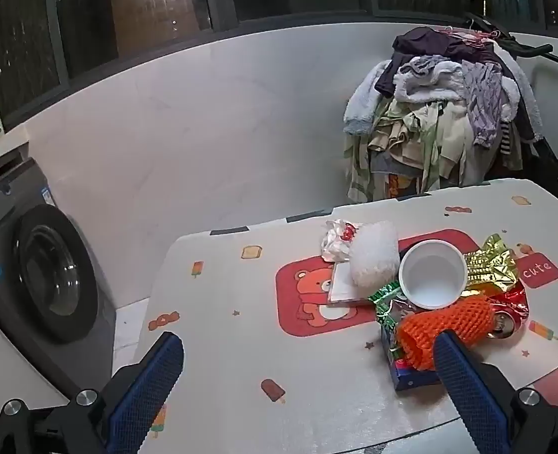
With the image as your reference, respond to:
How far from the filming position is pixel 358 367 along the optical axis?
1.160ft

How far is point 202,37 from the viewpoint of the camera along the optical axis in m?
1.055

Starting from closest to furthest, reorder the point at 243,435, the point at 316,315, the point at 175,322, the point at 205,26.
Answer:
the point at 243,435
the point at 316,315
the point at 175,322
the point at 205,26

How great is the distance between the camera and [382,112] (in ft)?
3.463

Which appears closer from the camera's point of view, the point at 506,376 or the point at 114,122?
the point at 506,376

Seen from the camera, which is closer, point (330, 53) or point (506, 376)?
point (506, 376)

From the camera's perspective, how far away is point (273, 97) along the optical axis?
3.852 feet

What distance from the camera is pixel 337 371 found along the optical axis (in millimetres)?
356

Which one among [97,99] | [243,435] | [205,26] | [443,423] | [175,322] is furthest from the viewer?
[205,26]

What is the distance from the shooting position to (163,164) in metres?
1.156

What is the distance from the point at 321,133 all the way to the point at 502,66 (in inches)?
31.75

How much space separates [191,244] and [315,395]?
46.7cm

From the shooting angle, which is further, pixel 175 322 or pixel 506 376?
pixel 175 322

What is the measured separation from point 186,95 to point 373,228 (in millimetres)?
929

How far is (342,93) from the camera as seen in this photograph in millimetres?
1236

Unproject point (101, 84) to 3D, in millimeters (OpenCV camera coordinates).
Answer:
(-678, -540, 934)

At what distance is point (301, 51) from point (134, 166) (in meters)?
0.805

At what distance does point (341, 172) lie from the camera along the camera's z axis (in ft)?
4.583

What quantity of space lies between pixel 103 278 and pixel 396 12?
1.948 meters

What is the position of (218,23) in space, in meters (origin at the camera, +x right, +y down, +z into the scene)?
(-0.273, -0.867, 1.096)

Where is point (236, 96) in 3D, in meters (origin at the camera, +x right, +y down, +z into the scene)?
(-0.173, -0.509, 1.130)

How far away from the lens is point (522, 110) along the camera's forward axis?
766 millimetres

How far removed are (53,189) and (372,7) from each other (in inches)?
65.83
